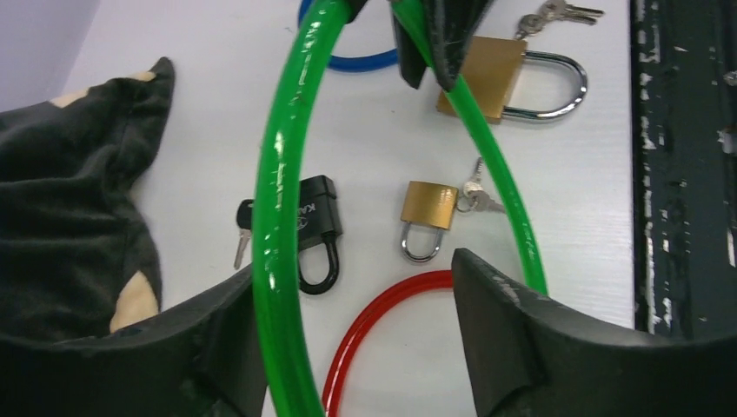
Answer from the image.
The along-axis distance from the fingertips to the black padlock at column 318, row 219 works out to 9.7 cm.
Of the key at column 530, row 25 and the brass padlock at column 428, row 208, the fingertips are closer to the brass padlock.
Relative to the end effector, the black padlock at column 318, row 219 falls on the left.
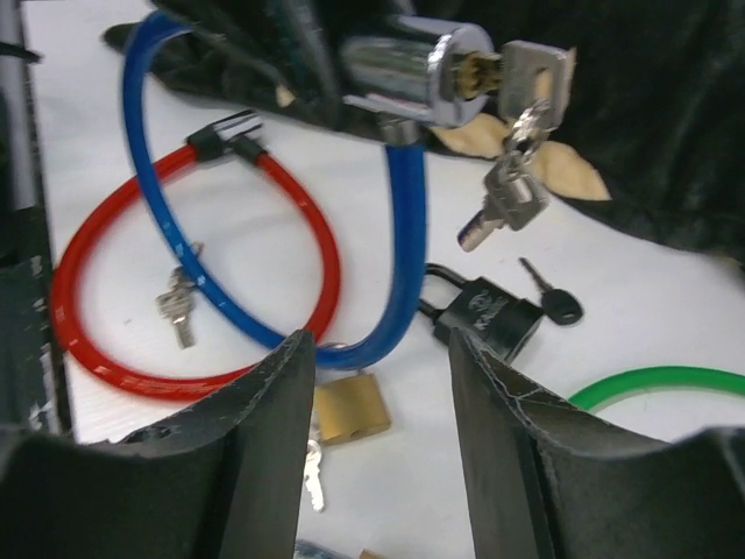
The along-axis distance from the fingertips to the key at column 174, row 302 works out to 9.9 cm.
Relative to the end effector, the key at column 174, row 302 falls on the left.
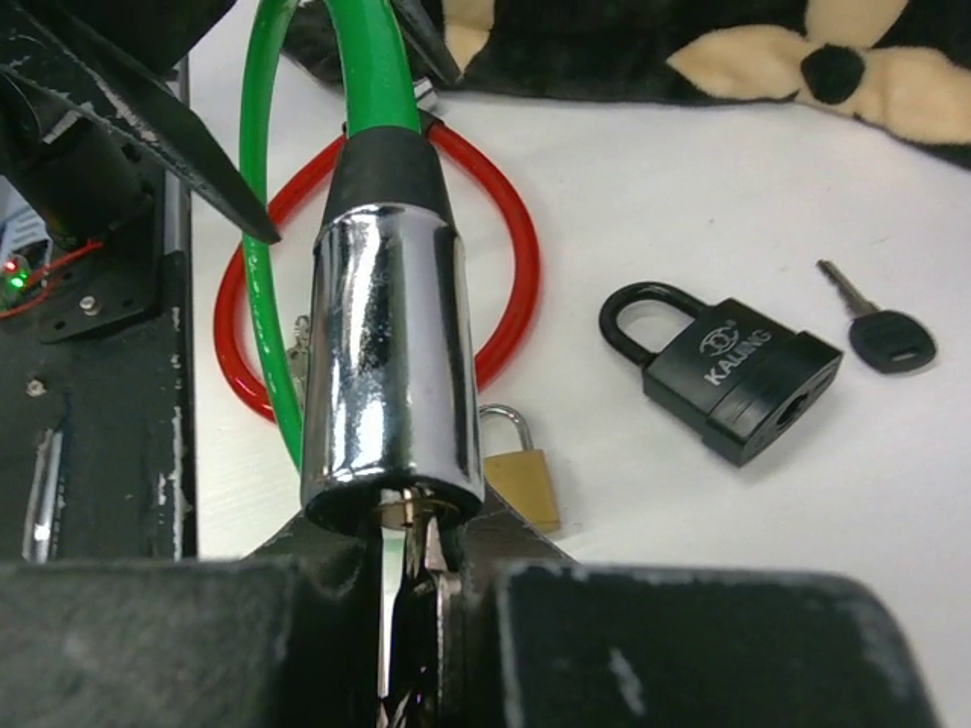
The along-axis distance from the fingertips to the small brass padlock at column 516, row 470 works out to 4.6 cm.
Relative to the end effector, the black padlock at column 739, row 375 falls on the right.
